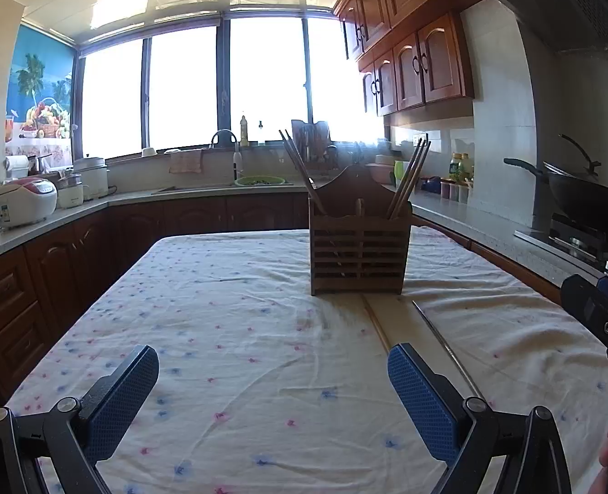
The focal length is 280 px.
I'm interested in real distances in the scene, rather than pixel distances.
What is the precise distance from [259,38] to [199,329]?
7.810ft

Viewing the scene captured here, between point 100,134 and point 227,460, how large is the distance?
2.59 meters

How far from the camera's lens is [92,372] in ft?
0.68

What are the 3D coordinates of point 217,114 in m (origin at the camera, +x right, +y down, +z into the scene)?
(-0.645, -1.049, 1.960)

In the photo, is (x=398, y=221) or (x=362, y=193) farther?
(x=362, y=193)

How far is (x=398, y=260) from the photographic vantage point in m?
0.40

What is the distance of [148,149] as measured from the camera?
6.015 feet

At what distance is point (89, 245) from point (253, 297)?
1.26 metres

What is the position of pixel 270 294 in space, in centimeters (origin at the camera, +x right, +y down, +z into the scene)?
(-4.8, 7.0, 40.7)

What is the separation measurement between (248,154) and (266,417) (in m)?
1.91

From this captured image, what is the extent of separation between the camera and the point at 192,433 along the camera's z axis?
168mm

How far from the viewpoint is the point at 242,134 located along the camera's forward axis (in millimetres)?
1870

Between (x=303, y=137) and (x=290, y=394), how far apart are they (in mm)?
1755

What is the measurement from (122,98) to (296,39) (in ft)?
4.99

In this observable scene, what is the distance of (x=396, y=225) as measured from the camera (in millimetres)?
384

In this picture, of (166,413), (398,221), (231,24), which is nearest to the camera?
(166,413)

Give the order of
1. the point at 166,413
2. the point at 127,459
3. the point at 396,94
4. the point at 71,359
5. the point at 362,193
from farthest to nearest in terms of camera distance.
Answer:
the point at 396,94
the point at 362,193
the point at 71,359
the point at 166,413
the point at 127,459

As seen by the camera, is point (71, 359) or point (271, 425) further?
point (71, 359)

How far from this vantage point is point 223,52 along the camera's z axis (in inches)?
71.39

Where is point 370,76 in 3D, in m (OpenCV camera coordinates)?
(0.509, -1.216, 1.716)

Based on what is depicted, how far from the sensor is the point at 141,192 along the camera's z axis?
162.1 cm

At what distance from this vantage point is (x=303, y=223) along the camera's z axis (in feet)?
5.06

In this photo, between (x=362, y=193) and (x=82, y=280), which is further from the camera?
(x=82, y=280)
